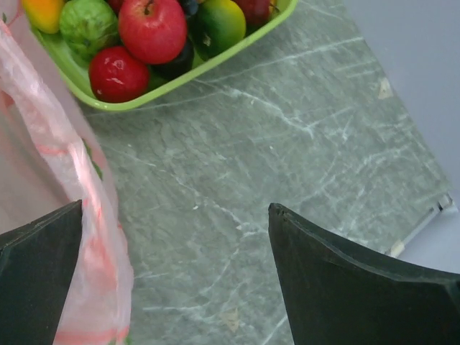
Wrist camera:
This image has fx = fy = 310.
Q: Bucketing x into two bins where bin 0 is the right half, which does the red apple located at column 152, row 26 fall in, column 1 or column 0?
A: column 1
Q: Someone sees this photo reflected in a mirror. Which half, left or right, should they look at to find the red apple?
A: right
